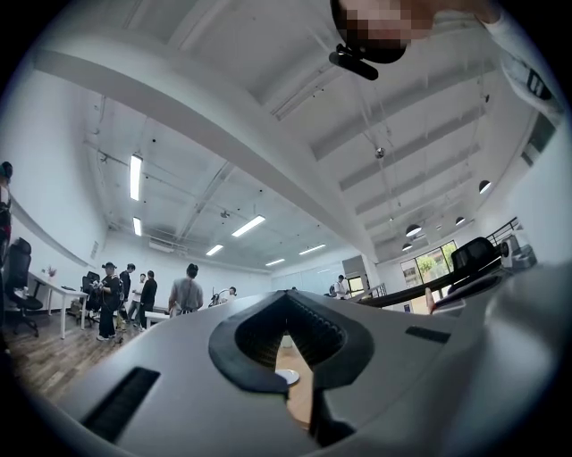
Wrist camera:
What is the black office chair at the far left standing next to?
It is standing next to a white table.
How far does point 327,154 lie from the point of view of this shot? No need to be exact.
8 feet from the camera.
what depth is point 178,183 at
No need to be exact.
Roughly 8 feet.
Along the viewing direction, how far away is the ceiling at 223,117? No need to be exact.
Looks like 3 feet.
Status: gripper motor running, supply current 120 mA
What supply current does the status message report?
The status message reports a supply current of 120 mA.
Range to point 247,128? No need to be exact.
Roughly 3 feet.
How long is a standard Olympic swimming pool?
50 metres
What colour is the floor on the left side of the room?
The floor is brown.
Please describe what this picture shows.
A wide fisheye view from a gripper shows a large bright room with several people standing around, desks and chairs, and a blurred-out person leaning in at the top.
